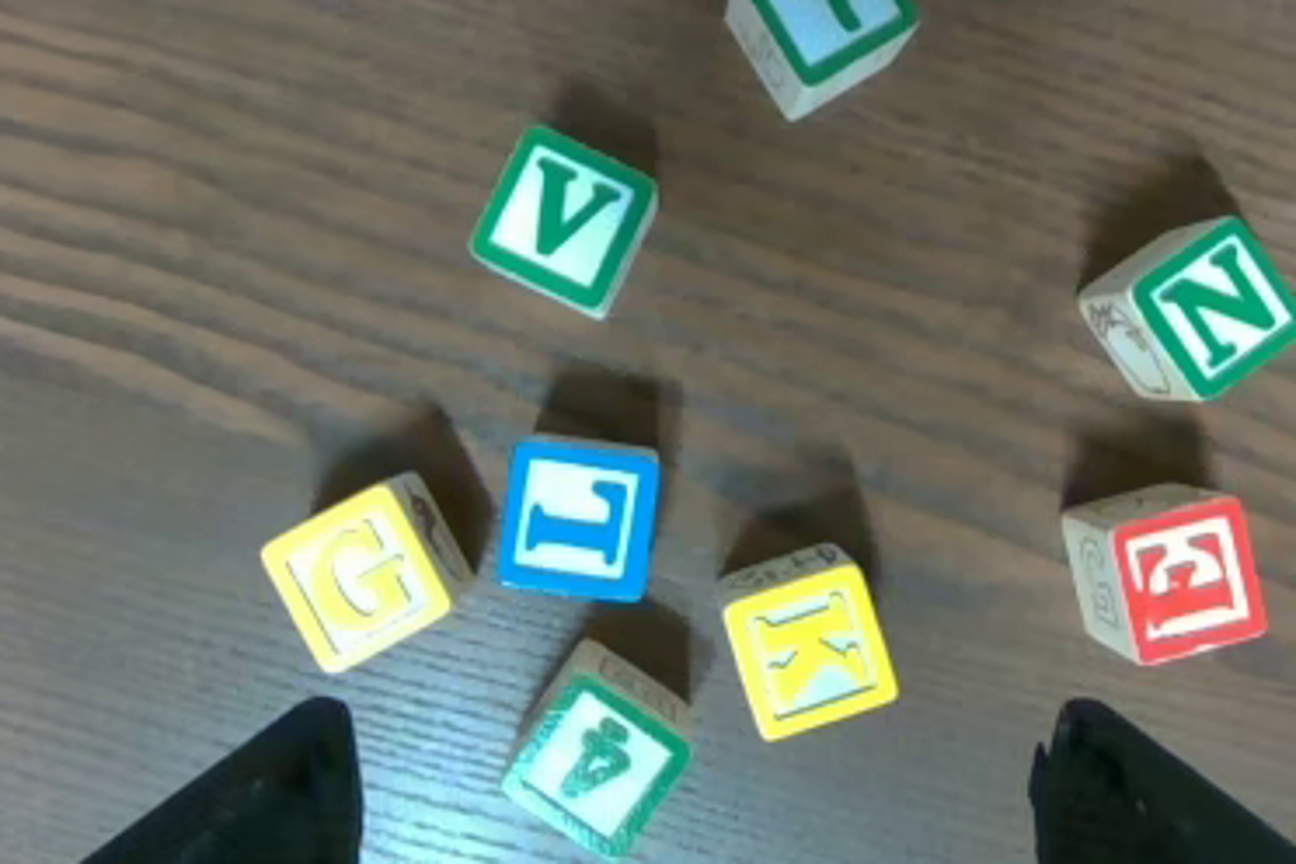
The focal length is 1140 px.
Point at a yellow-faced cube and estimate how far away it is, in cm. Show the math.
Location: (371, 569)
Endpoints: (333, 506), (403, 634)
Size in pixels = √((403 - 333)² + (634 - 506)²) = 146 px
Physical size ≈ 3.0 cm
Depth = focal length × physical size / size in pixels = 1140 × 3.0 / 146 = 23.4 cm
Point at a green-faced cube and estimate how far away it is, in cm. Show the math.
Location: (1189, 311)
Endpoints: (1118, 364), (1269, 263)
Size in pixels = √((1269 - 1118)² + (364 - 263)²) = 182 px
Physical size ≈ 3.8 cm
Depth = focal length × physical size / size in pixels = 1140 × 3.8 / 182 = 23.8 cm
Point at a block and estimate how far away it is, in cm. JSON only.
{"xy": [827, 22], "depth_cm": 23.6}
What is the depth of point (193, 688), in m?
0.26
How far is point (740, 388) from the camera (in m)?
0.26
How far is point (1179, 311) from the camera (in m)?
0.24
